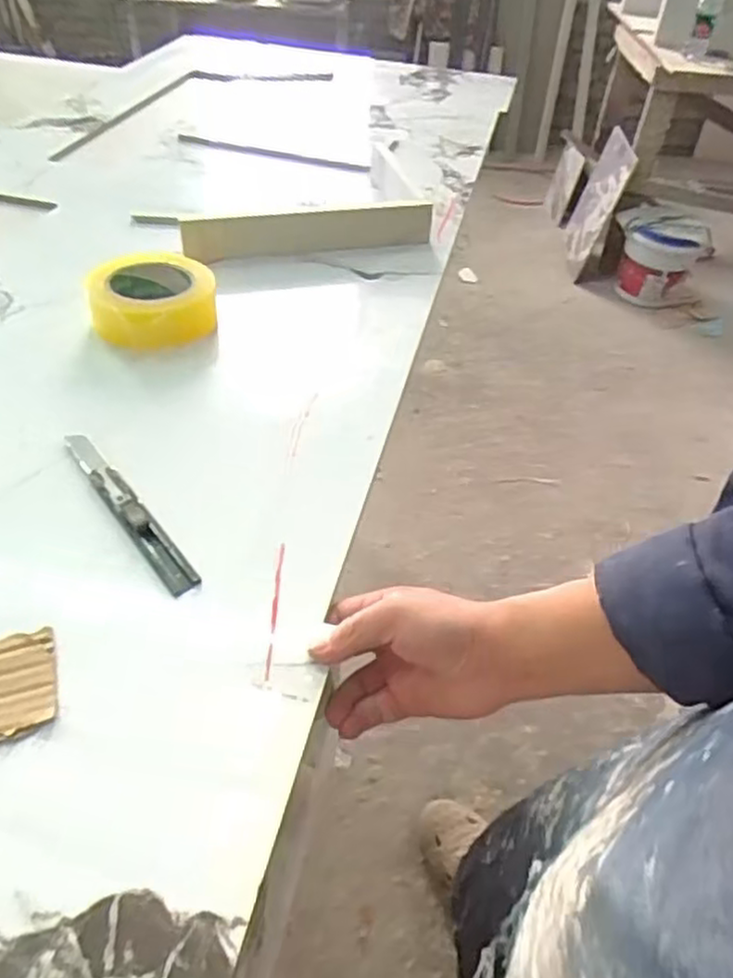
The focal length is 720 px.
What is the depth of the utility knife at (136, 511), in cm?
53.7
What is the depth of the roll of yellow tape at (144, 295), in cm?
70.6
